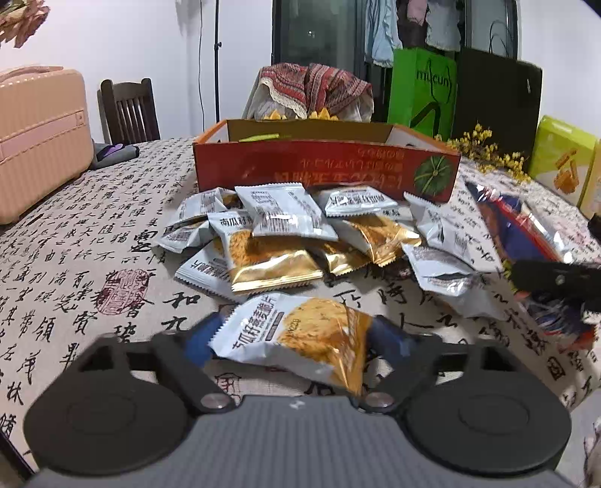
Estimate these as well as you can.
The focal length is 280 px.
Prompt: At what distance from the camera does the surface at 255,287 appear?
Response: 0.170 m

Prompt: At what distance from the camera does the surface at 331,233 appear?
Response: 0.206 m

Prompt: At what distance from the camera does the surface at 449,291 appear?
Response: 0.155 m

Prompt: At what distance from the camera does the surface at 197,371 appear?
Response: 0.072 m

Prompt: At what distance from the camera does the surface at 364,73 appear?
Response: 1.802 m

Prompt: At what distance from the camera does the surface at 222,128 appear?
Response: 0.419 m

